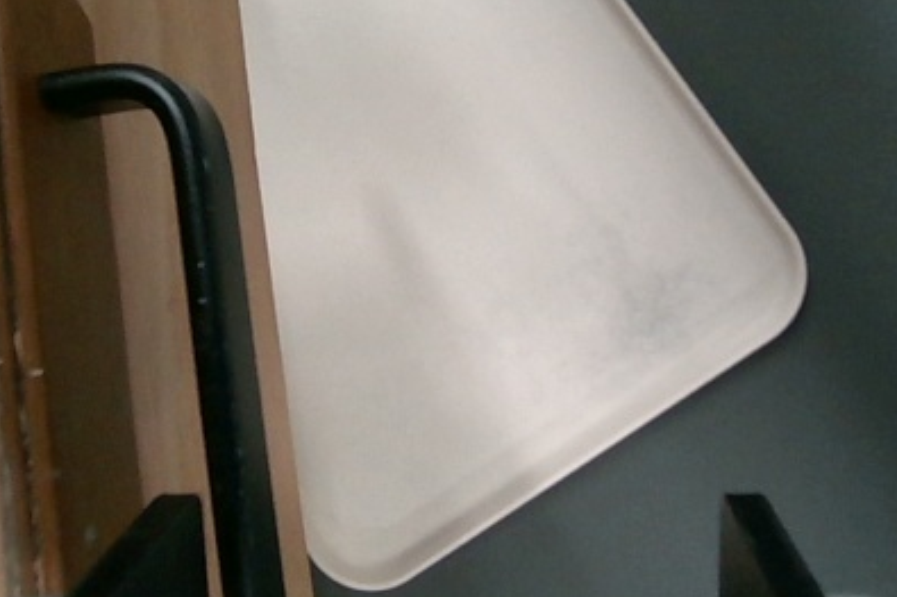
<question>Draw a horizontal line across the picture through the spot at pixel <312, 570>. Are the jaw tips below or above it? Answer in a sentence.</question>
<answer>The jaw tips appear above the spot at pixel <312, 570> in the picture.</answer>
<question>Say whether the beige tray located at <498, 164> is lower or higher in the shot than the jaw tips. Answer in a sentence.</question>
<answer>The beige tray located at <498, 164> is higher in the shot.</answer>
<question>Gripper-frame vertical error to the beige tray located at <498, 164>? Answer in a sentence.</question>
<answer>In the gripper frame, the vertical correction needed to align with the beige tray located at <498, 164> is 41mm up.</answer>
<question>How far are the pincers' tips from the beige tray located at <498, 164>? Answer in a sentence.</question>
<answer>The Euclidean distance from the gripper fingertips to the beige tray located at <498, 164> is 274mm.</answer>
